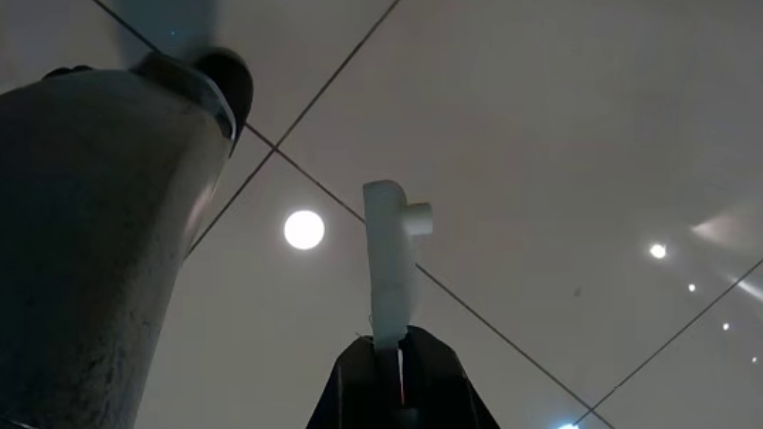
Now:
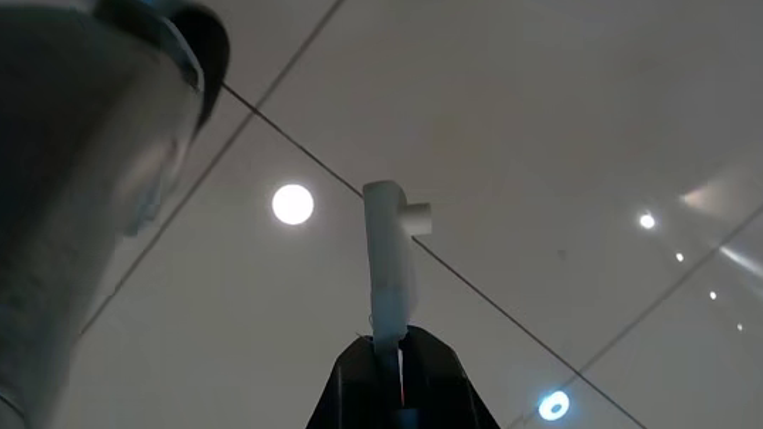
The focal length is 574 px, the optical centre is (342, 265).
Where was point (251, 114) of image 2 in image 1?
[271, 152]
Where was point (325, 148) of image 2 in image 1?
[341, 182]
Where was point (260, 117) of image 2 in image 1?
[279, 154]
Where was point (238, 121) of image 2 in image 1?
[260, 159]
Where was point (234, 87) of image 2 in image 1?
[256, 126]
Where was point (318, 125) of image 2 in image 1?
[334, 160]
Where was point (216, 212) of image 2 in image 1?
[233, 243]
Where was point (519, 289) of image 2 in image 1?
[531, 321]
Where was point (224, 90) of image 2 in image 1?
[246, 129]
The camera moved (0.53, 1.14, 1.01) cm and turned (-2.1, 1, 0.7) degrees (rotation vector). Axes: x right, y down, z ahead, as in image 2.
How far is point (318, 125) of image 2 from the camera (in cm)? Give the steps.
Same point in image 1: (334, 160)
Lens distortion: small
Without the rotation = (334, 160) rotated by (2.1, -1, -0.7) degrees = (322, 138)
Disparity in y = 138 - 125 = 13 px
Pixels from centre = 138 - 265 = -127 px
Depth = (focal length * move down - pixels from centre * move ahead) / disparity = (574 * 1.14 - (-127) * 1.01) / 13 = (654.36 - (-128.27)) / 13 = 782.63 / 13 = 60.2 cm
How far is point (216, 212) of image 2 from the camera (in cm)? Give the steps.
Same point in image 1: (233, 243)
Lens distortion: small
Without the rotation = (233, 243) rotated by (2.1, -1, -0.7) degrees = (222, 223)
Disparity in y = 223 - 212 = 11 px
Pixels from centre = 223 - 265 = -42 px
Depth = (focal length * move down - pixels from centre * move ahead) / disparity = (574 * 1.14 - (-42) * 1.01) / 11 = (654.36 - (-42.42)) / 11 = 696.78 / 11 = 63.3 cm
